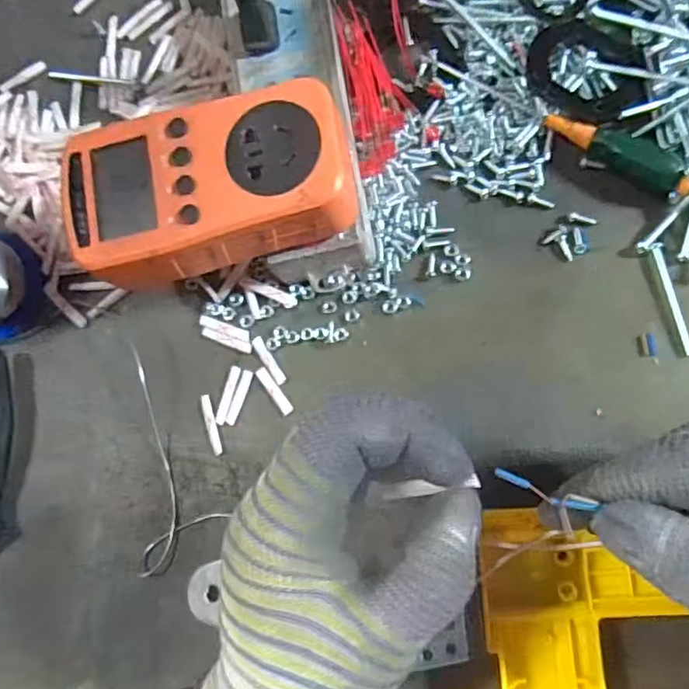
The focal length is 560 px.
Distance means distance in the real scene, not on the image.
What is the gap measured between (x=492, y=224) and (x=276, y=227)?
0.11m

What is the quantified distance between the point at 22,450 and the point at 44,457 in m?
0.01

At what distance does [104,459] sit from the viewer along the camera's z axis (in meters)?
0.30

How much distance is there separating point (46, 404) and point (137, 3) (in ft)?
0.77

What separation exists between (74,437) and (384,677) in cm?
22.0

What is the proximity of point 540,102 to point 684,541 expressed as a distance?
22.4cm

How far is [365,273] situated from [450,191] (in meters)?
0.06

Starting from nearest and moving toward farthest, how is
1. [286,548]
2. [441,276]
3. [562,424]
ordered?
[286,548] < [562,424] < [441,276]

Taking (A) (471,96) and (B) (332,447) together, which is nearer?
(B) (332,447)

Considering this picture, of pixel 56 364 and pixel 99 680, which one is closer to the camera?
pixel 99 680

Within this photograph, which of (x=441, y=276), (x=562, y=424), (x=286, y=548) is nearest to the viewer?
(x=286, y=548)

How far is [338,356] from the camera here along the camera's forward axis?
0.29 m

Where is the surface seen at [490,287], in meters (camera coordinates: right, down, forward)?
(0.074, -0.027, 0.283)

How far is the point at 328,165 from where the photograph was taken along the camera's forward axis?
0.784 feet

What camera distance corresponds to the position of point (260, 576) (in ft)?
0.51

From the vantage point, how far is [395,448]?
16.3 cm

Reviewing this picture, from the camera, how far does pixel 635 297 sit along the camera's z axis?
26.8 cm

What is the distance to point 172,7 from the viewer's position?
0.35 meters

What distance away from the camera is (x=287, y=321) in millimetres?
298

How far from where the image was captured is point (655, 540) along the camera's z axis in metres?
0.15

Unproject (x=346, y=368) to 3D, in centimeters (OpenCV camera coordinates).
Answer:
(0.2, 1.4, 28.7)

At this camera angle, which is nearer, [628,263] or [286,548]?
[286,548]

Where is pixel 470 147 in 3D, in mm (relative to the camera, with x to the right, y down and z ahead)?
(66, -99, 300)
